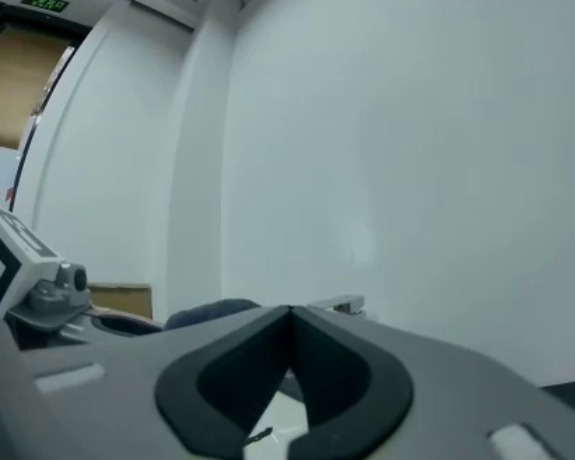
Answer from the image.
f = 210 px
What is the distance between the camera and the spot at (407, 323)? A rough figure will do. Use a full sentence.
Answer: The spot at (407, 323) is at a depth of 33 centimeters.
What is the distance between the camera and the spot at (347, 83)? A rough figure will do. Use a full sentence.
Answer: The spot at (347, 83) is at a depth of 44 centimeters.
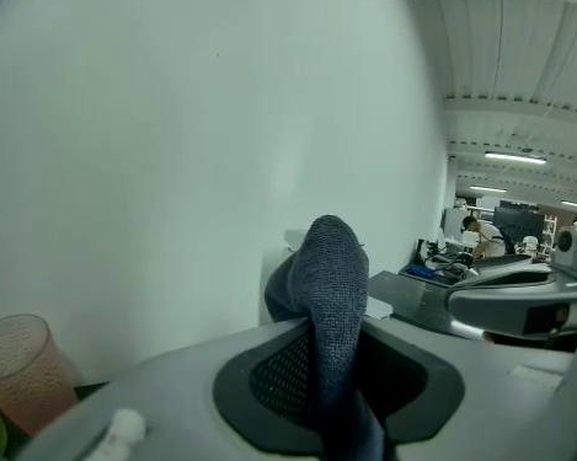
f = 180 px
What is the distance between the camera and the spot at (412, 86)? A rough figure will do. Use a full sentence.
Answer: The spot at (412, 86) is at a depth of 67 centimeters.
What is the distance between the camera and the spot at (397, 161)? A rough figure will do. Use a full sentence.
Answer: The spot at (397, 161) is at a depth of 63 centimeters.
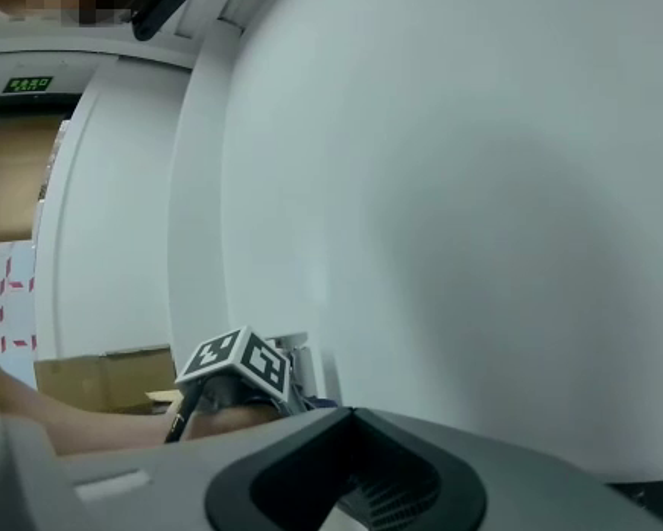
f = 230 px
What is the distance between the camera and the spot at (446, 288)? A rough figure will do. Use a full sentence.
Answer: The spot at (446, 288) is at a depth of 24 centimeters.
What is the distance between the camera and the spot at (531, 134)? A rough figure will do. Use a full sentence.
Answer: The spot at (531, 134) is at a depth of 17 centimeters.
